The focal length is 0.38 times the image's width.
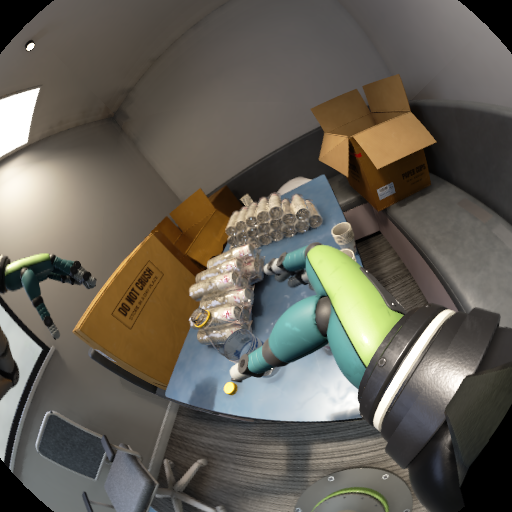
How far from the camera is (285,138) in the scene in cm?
163.2

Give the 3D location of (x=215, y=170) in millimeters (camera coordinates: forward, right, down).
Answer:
(1960, -438, -925)

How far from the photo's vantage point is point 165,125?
1658mm

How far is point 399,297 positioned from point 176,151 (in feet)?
7.97

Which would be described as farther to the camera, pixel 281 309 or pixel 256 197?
pixel 256 197

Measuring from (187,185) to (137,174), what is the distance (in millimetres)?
617

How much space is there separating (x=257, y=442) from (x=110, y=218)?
202.0 centimetres

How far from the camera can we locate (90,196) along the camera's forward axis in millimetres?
1248

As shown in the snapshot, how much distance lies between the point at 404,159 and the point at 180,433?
7.803ft

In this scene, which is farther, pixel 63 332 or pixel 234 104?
pixel 234 104

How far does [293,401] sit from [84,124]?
274.3 cm

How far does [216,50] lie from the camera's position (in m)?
1.09

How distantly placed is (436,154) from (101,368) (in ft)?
8.51

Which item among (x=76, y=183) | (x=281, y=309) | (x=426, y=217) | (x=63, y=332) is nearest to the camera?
(x=281, y=309)

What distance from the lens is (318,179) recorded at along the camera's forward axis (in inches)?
38.27

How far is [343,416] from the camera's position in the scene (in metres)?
0.22

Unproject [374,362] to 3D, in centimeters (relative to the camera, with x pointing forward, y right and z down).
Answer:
(5.5, 4.3, 3.9)

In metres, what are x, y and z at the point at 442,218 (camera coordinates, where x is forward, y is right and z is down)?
(0.614, 0.874, -0.176)

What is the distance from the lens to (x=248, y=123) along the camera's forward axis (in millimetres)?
1586

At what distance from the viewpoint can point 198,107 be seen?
4.970 ft

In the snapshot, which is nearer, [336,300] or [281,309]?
[336,300]

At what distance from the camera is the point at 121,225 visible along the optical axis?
1482mm

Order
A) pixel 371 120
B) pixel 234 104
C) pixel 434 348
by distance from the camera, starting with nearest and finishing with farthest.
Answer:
pixel 434 348 < pixel 371 120 < pixel 234 104
